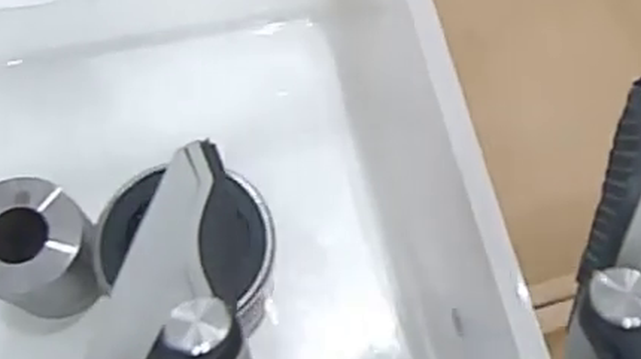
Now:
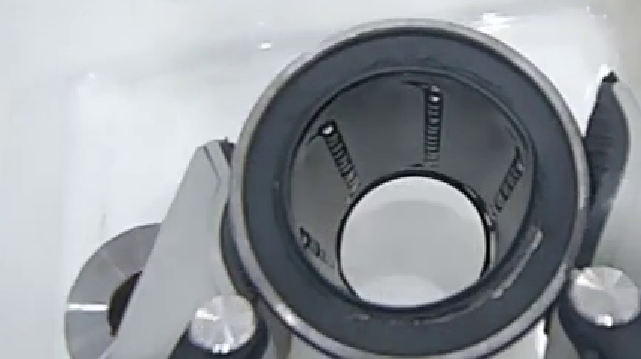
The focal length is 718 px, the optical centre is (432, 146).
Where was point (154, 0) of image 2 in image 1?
out of view
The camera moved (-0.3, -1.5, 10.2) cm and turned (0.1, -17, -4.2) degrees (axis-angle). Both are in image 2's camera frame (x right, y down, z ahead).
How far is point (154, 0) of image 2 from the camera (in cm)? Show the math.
In image 1: out of view, so can't triangulate
Depth by eye ≈ 20.2 cm
